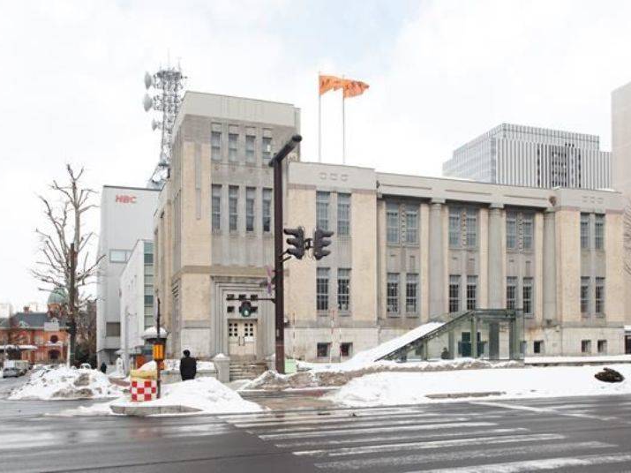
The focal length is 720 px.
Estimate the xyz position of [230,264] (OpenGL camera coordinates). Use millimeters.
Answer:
(-4971, -1631, -42340)

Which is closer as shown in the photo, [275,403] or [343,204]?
[275,403]

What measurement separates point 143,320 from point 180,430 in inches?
1885

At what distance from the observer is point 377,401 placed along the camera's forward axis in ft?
75.8

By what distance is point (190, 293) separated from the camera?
135ft

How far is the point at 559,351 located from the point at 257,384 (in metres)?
27.2

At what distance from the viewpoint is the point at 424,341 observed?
3610cm

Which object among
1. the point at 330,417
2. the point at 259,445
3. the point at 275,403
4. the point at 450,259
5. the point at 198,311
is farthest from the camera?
the point at 450,259

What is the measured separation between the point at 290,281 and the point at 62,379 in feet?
53.1

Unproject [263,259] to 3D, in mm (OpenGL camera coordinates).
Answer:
(-3107, -1342, -43049)

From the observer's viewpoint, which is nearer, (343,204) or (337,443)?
(337,443)

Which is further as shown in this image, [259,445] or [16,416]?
[16,416]

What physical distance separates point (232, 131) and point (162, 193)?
10.8 metres

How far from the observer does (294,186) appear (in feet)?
143

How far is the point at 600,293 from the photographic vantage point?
5192 cm

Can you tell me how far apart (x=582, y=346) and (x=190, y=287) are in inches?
1098

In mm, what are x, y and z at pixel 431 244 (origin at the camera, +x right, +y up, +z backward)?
(7679, -498, -47865)

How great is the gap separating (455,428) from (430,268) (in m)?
32.3

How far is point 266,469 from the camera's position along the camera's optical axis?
35.1ft

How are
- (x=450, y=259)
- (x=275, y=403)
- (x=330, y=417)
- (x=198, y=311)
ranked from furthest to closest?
1. (x=450, y=259)
2. (x=198, y=311)
3. (x=275, y=403)
4. (x=330, y=417)

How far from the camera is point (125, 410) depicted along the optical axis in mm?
20374

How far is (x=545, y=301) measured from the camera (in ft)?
166

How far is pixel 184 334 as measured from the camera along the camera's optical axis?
4085 centimetres
